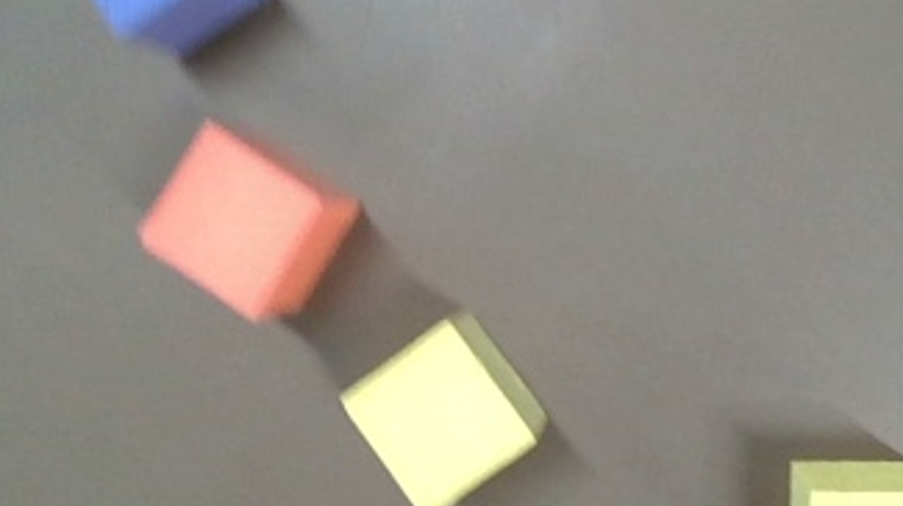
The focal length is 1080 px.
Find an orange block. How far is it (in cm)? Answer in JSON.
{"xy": [243, 221], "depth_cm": 46.3}
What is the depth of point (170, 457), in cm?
52.3
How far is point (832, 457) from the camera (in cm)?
51.3
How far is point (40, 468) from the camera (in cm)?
52.4
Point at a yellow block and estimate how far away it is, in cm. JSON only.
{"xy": [445, 410], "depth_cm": 45.9}
